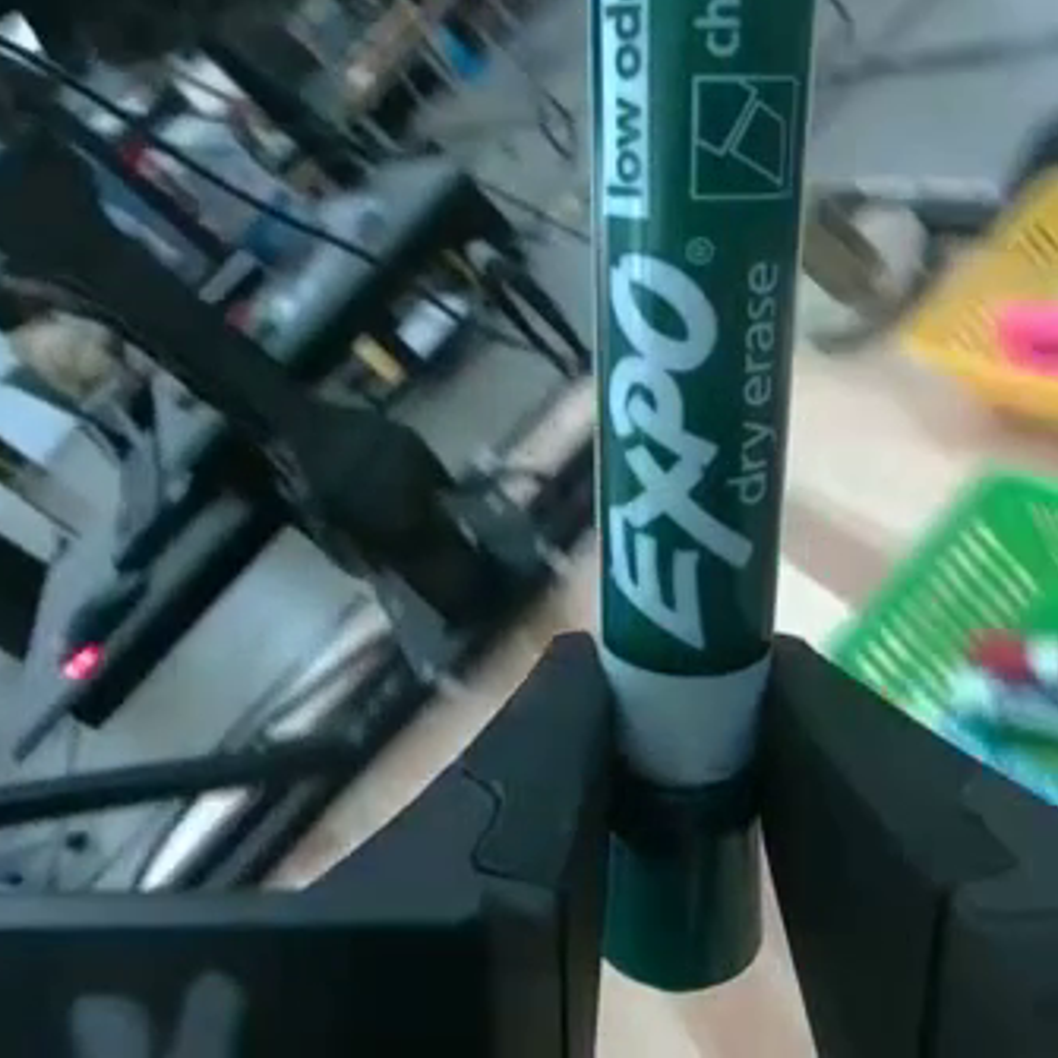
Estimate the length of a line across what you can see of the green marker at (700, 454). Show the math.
Real size ≈ 1.5 cm
Opposite edges: (601, 454), (784, 454)
Size in pixels = 784 - 601 = 183 px
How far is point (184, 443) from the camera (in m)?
1.101
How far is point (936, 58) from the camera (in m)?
2.809
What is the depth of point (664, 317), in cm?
7.6
